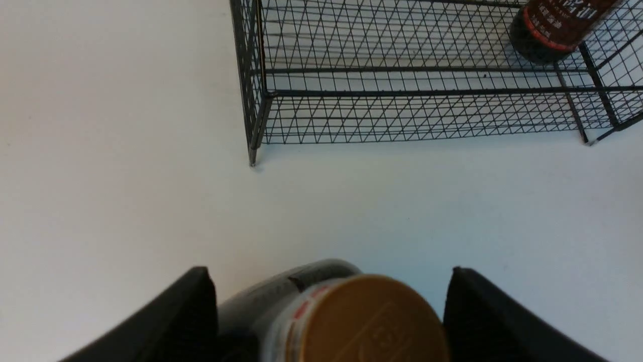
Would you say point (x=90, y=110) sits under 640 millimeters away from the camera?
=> yep
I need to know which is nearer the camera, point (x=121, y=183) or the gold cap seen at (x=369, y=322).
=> the gold cap seen at (x=369, y=322)
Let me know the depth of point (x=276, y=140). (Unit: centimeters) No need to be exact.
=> 41 centimeters
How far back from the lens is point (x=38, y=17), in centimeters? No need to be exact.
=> 39 centimeters
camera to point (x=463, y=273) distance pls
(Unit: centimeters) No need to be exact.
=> 11 centimeters
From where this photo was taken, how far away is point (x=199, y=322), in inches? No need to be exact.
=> 4 inches
